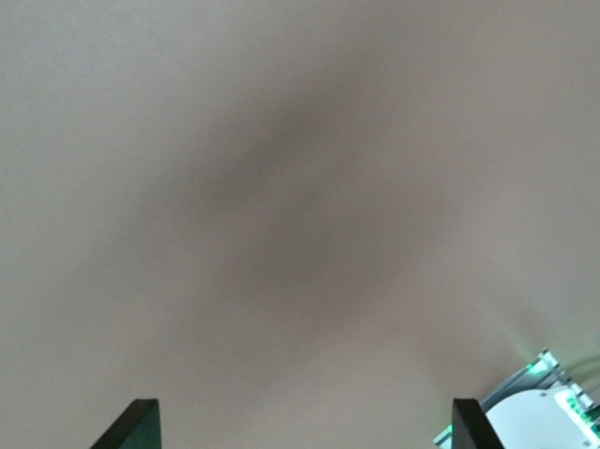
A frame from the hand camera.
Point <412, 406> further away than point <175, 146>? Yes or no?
yes
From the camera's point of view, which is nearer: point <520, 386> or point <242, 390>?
point <242, 390>
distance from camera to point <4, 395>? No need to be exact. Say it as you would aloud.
forty-nine centimetres
